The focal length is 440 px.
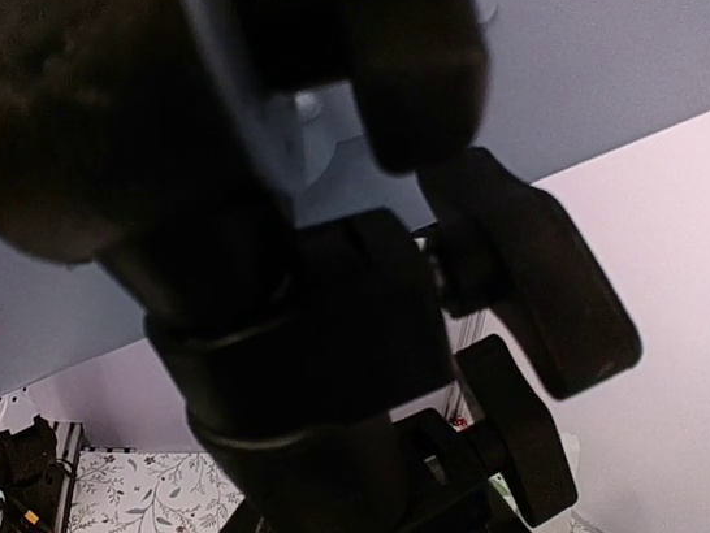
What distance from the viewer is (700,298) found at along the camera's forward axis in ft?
1.525

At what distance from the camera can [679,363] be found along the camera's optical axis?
19.07 inches

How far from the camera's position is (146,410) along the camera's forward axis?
2.192ft

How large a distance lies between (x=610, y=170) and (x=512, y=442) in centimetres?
68.1

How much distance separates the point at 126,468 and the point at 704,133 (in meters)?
0.952

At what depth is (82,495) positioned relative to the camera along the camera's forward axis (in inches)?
18.46

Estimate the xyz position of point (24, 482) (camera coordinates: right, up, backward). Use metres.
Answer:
(-0.378, -0.251, -0.368)

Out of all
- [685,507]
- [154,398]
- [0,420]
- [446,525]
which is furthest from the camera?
[154,398]

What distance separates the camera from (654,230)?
1.755ft

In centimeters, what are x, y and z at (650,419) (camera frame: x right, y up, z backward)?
(42.1, -22.3, -51.2)

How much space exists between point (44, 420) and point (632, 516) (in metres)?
0.797

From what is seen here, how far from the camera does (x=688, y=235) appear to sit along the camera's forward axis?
484 millimetres

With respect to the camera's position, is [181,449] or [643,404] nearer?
[643,404]

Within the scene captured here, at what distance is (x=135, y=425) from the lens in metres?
0.667

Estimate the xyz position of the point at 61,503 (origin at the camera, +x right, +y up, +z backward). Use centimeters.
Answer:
(-38.7, -31.6, -44.1)

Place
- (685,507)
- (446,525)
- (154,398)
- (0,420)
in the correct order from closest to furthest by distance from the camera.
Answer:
(446,525) → (0,420) → (685,507) → (154,398)

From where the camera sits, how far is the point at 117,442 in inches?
26.00

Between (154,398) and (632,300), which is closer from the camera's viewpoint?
(632,300)

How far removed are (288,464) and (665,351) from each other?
2.122ft

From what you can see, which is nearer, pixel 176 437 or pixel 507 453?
pixel 507 453

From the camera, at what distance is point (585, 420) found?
0.618m

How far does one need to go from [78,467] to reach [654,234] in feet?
2.964

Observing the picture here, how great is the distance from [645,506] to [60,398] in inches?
36.50
